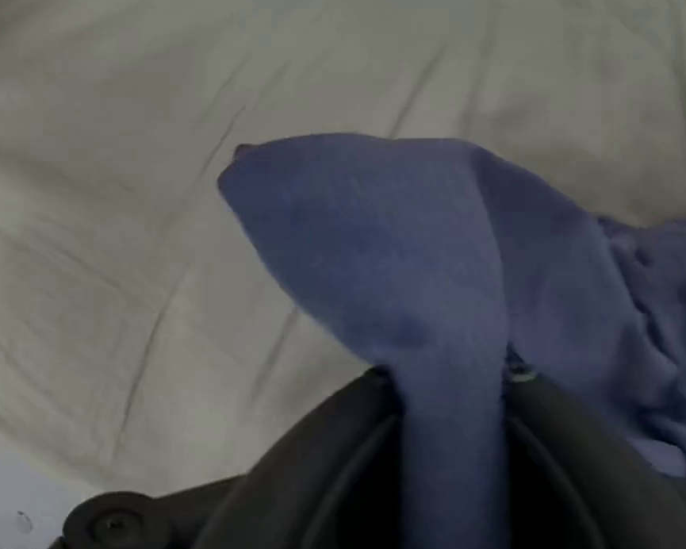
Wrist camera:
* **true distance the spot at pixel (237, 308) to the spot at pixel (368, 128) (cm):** 11.1
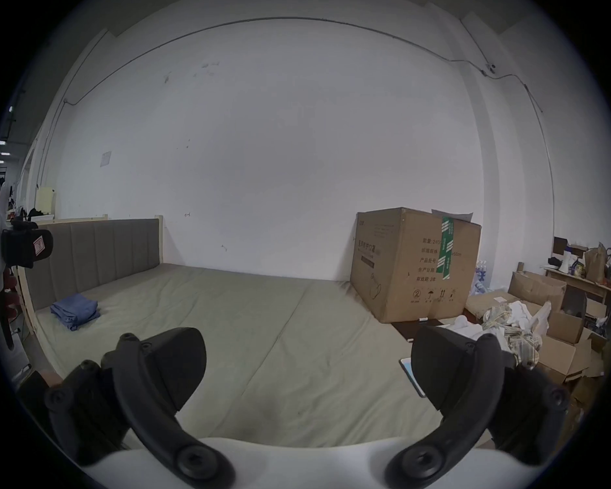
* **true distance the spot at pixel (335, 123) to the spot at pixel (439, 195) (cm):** 104.7
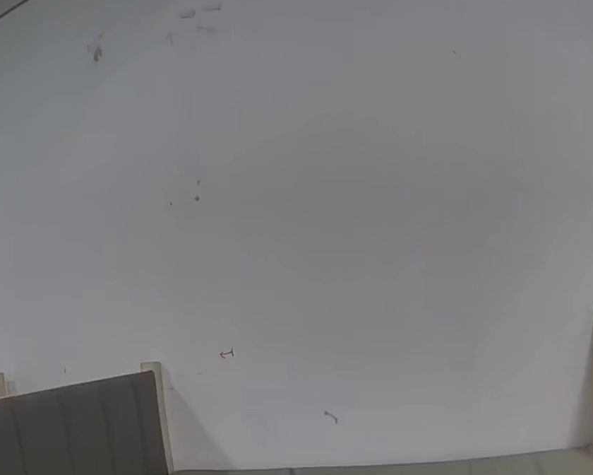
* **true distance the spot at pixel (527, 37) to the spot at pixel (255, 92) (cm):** 109.3
